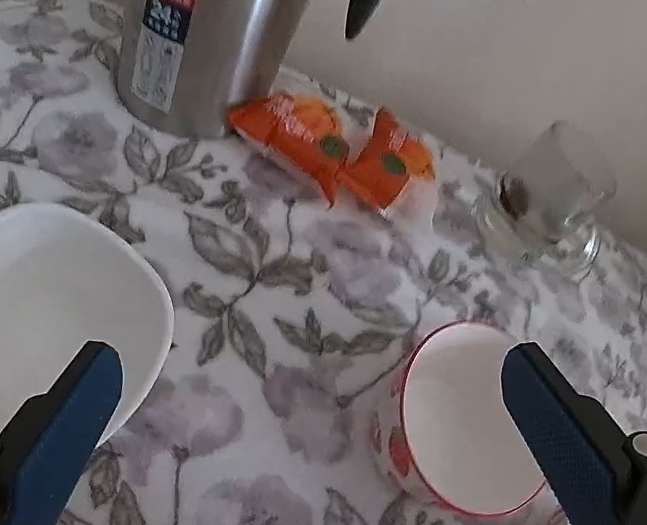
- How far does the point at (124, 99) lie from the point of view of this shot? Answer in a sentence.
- The point at (124, 99) sits 12.5 in from the camera.
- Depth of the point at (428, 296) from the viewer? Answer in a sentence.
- Measured from the camera, the point at (428, 296) is 13.4 in away.
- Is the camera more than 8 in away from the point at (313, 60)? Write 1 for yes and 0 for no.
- 1
